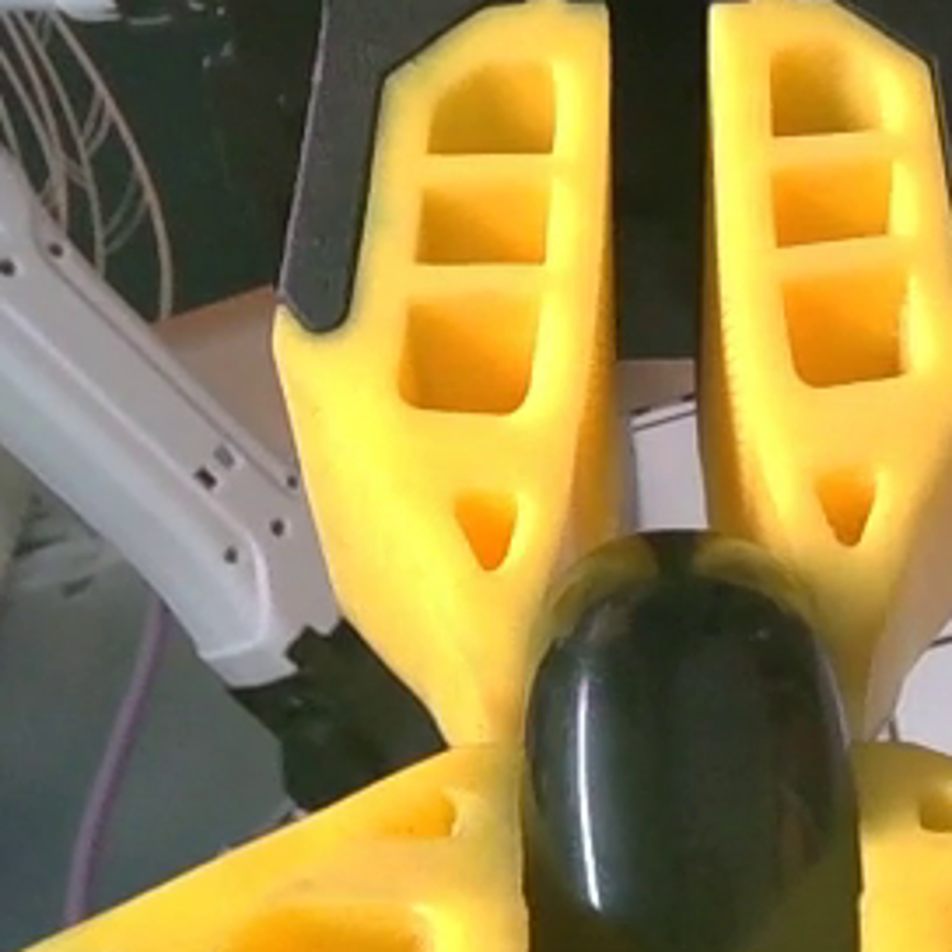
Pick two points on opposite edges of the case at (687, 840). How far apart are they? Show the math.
Real size ≈ 1.8 cm
Edges: (526, 840), (859, 840)
Apparent size = 859 − 526 = 333 px
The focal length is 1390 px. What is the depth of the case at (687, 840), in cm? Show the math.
Distance = focal length × real size ÷ apparent size = 1390 × 1.8 ÷ 333 = 7.5 cm
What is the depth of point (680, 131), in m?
0.154
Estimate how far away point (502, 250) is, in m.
0.117
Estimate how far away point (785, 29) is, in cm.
12.3
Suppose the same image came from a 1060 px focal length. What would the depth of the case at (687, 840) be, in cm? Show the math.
Distance = focal length × real size ÷ apparent size = 1060 × 1.8 ÷ 333 = 5.7 cm
